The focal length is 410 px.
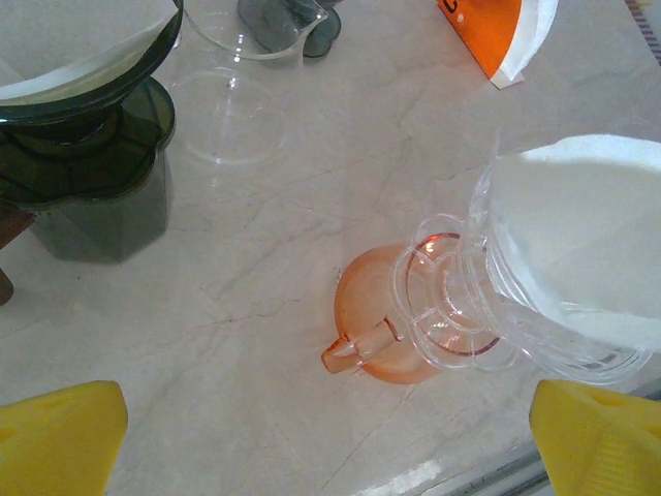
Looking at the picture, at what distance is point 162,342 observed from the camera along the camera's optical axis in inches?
10.22

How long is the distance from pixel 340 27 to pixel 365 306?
0.27 meters

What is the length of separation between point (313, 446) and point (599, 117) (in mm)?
513

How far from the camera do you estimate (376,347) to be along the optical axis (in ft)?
0.76

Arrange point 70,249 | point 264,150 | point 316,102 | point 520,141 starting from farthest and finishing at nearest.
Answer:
point 520,141
point 316,102
point 264,150
point 70,249

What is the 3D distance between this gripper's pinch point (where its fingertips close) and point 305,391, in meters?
0.20

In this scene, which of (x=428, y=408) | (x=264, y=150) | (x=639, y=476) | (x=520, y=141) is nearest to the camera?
(x=639, y=476)

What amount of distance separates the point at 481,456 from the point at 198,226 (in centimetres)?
27.3

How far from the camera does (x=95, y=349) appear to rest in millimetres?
246

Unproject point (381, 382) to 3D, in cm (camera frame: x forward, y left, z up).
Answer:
(29.9, -4.2, -9.8)

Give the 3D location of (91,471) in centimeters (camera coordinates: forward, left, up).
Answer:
(8.1, 4.7, -4.5)

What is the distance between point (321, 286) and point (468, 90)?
28.3cm

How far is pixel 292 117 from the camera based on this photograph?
34.8 cm

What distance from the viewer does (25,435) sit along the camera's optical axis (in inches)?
2.59

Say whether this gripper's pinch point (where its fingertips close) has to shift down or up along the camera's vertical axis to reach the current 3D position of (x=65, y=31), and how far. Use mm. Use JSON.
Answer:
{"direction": "up", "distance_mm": 125}

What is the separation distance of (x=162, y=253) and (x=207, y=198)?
5.2 centimetres

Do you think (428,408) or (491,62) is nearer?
(428,408)

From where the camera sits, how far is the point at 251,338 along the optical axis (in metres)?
0.28

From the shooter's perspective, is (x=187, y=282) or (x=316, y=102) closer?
(x=187, y=282)

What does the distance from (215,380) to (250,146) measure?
18.0 cm

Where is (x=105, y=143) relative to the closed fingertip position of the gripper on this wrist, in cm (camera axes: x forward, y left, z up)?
(9.5, 10.3, 8.5)

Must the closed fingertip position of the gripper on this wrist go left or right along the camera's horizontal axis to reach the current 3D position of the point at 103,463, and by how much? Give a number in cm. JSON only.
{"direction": "left", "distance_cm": 4.8}

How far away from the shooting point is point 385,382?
0.30 metres

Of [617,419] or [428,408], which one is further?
[428,408]

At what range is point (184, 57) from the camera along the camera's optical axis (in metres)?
0.33

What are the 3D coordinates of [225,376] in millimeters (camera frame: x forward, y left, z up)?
(265, 65, -83)

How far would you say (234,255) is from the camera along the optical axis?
0.29 m
